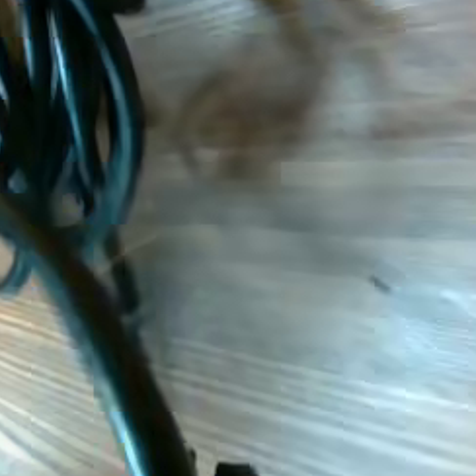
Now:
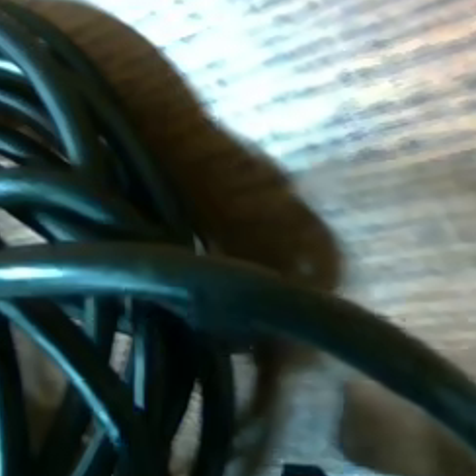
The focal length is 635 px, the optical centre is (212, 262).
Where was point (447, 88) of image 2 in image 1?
out of view
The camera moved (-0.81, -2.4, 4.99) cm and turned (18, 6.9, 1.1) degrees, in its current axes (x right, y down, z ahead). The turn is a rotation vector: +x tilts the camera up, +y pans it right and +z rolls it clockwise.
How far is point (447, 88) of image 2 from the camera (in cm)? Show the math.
In image 1: out of view, so can't triangulate
Estimated depth ≈ 8.1 cm
